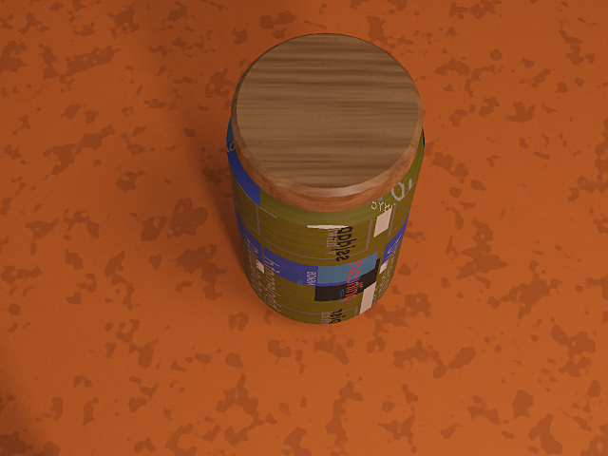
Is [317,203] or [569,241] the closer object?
[317,203]

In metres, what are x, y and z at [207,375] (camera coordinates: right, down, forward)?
(-0.041, 0.063, 0.391)

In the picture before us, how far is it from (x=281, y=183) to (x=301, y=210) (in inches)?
0.64

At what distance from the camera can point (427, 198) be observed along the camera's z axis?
42.8 cm

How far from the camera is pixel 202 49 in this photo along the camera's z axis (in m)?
0.463

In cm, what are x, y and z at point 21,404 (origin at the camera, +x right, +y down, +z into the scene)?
(-12.0, 7.5, 38.5)

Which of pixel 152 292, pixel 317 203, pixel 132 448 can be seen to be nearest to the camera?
pixel 317 203

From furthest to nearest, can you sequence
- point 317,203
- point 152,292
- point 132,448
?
point 152,292
point 132,448
point 317,203

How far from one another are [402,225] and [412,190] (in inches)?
0.97

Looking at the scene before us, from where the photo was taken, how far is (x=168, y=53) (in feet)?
1.515

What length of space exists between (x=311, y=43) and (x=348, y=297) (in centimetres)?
10.9

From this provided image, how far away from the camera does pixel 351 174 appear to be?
0.292 m

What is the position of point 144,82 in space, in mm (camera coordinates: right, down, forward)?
(-79, -73, 454)

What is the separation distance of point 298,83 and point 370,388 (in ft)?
0.480

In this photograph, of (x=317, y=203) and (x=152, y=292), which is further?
(x=152, y=292)

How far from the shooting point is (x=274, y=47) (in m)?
0.313

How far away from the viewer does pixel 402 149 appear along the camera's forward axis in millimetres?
296

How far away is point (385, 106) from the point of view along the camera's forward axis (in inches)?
11.92

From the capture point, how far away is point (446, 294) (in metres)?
0.407

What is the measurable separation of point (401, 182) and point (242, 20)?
7.73 inches

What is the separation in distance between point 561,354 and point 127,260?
0.197 m

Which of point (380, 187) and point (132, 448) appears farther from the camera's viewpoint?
point (132, 448)

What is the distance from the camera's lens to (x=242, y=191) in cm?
31.4
